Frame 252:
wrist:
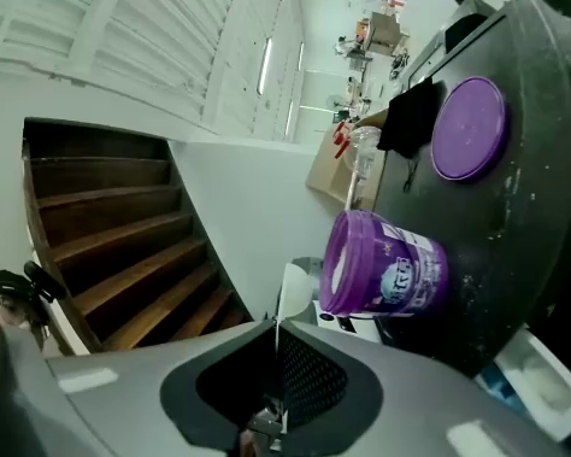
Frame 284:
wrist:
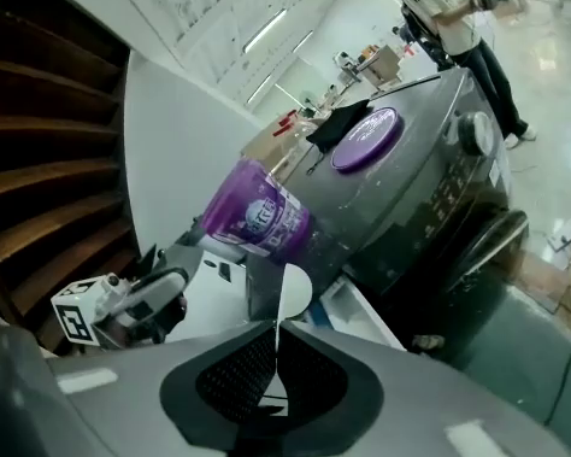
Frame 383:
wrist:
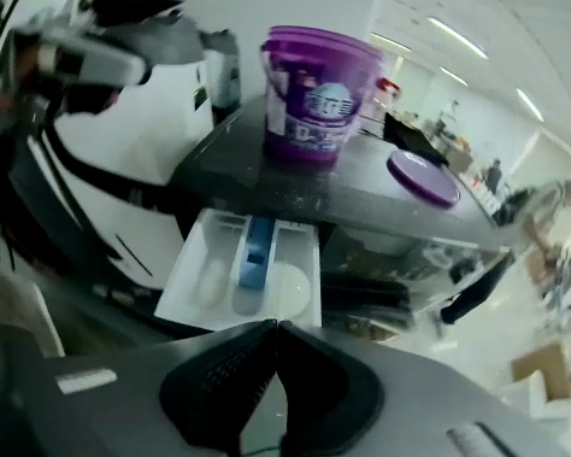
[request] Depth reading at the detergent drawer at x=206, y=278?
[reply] about 21.3 cm
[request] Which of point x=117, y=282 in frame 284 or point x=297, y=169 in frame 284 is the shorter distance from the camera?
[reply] point x=117, y=282 in frame 284
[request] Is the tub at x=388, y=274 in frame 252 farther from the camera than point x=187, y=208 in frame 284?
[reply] nope
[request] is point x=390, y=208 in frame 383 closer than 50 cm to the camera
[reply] yep
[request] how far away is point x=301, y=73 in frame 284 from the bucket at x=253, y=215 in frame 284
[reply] about 652.7 cm
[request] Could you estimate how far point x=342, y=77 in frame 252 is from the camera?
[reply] about 470.5 cm
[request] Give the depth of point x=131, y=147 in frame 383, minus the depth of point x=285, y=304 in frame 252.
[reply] 17.2 cm
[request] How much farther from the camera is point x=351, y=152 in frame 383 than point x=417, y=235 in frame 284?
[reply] 10.2 cm
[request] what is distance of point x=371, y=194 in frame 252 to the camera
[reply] about 72.6 cm
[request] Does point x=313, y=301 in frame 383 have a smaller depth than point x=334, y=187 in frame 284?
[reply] yep
